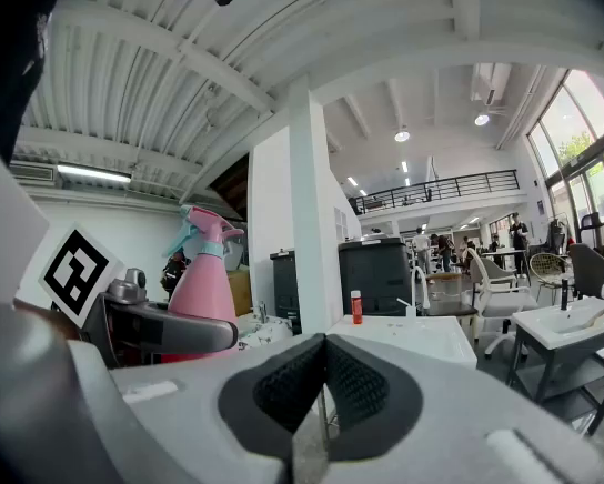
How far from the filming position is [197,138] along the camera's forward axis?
6.218 ft

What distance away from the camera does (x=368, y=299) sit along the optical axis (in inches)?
43.25

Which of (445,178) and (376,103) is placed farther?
(445,178)

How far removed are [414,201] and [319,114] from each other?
564.6cm

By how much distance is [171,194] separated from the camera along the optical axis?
3354 millimetres

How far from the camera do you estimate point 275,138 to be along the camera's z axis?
2.220 m

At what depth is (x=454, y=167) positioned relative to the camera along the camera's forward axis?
166.95 inches

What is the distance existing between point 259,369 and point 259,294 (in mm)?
1770

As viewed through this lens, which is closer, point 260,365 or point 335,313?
point 260,365

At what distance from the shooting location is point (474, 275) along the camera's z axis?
3.777 ft

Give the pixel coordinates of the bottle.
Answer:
(203, 283)

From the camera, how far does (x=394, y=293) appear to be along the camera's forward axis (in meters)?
1.032

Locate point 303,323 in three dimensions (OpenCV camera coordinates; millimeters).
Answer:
(3, 545, 1046)

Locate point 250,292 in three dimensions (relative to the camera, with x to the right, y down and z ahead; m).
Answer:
(-0.586, 0.558, 1.806)

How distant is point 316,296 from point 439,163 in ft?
21.770

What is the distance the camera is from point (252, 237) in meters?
1.769

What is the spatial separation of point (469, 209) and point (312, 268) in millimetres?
6324

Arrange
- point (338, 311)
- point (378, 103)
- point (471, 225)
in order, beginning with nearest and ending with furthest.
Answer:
point (338, 311), point (378, 103), point (471, 225)
